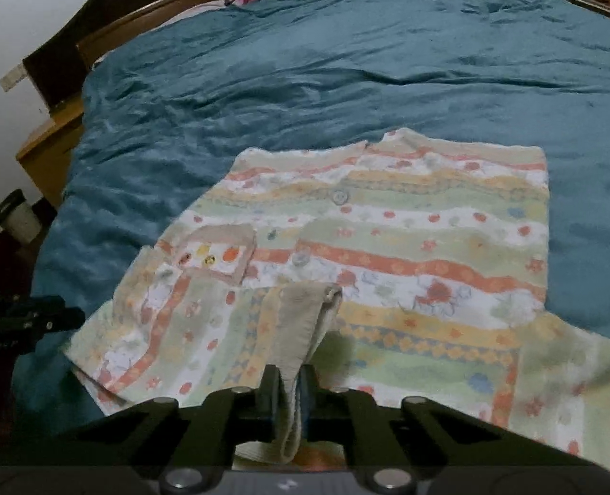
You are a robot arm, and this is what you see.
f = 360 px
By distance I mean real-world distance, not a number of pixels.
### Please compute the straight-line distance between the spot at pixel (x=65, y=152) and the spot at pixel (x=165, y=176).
around 1354 mm

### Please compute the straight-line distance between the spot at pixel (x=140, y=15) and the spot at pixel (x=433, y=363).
around 1980 mm

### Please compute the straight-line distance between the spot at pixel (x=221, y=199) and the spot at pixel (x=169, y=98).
around 559 mm

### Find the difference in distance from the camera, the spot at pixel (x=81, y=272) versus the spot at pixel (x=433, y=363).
around 165 mm

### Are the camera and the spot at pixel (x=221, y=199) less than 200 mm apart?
no

